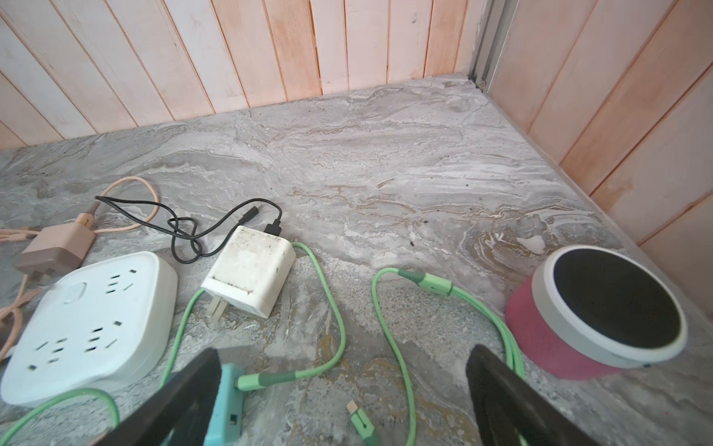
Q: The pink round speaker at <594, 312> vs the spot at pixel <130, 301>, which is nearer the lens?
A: The pink round speaker at <594, 312>
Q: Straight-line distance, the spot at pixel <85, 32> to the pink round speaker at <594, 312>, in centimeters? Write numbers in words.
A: Sixty-three centimetres
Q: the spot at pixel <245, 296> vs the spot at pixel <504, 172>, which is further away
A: The spot at pixel <504, 172>
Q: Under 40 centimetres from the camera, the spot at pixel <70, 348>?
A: Yes
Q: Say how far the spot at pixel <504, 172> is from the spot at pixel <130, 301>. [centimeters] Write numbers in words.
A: Thirty-seven centimetres
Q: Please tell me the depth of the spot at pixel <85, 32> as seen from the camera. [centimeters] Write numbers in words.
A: Thirty-six centimetres
